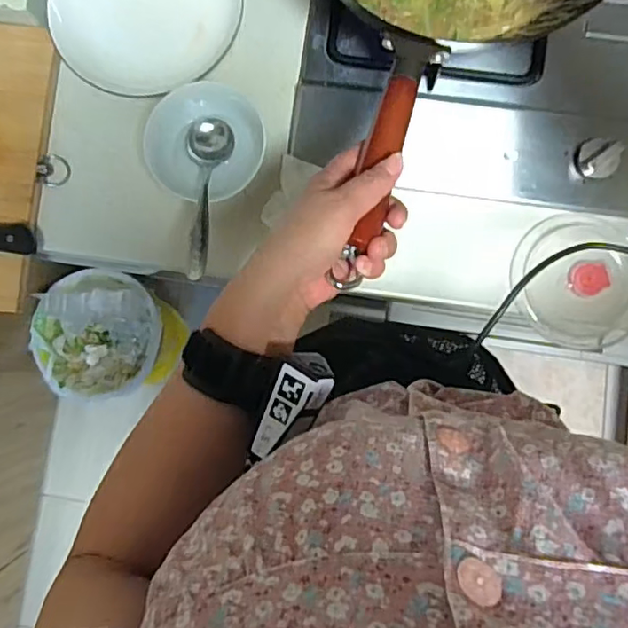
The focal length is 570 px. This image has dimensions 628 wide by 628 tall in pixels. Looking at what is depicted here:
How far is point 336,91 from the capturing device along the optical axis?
0.587 metres

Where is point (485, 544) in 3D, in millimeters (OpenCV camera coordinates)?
(65, 86, 228)

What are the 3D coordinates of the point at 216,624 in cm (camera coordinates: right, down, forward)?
(-3.6, 11.3, 22.0)

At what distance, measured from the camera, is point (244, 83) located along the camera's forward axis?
577 millimetres

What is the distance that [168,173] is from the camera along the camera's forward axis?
0.550 m

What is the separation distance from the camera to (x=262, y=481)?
27.6cm

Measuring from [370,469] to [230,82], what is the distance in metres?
0.449

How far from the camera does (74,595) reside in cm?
34.4

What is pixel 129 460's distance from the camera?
0.379 meters

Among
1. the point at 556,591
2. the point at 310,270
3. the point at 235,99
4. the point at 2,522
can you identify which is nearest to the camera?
the point at 556,591

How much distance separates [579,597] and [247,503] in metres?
0.135

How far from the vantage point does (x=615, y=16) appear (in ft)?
1.898

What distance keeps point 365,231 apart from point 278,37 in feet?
1.068

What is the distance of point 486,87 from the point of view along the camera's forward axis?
59.8 cm

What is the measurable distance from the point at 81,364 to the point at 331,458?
107.8 cm

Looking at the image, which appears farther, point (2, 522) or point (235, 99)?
point (2, 522)

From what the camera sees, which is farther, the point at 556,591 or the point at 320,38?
the point at 320,38

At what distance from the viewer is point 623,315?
57.8 cm

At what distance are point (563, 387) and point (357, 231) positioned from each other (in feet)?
4.060

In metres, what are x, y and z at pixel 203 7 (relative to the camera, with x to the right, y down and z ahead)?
(-0.117, -0.325, 0.576)

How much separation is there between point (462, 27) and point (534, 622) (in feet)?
1.601

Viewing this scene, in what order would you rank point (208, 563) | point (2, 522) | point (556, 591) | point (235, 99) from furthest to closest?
point (2, 522), point (235, 99), point (208, 563), point (556, 591)

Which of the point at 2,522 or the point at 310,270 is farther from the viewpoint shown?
the point at 2,522
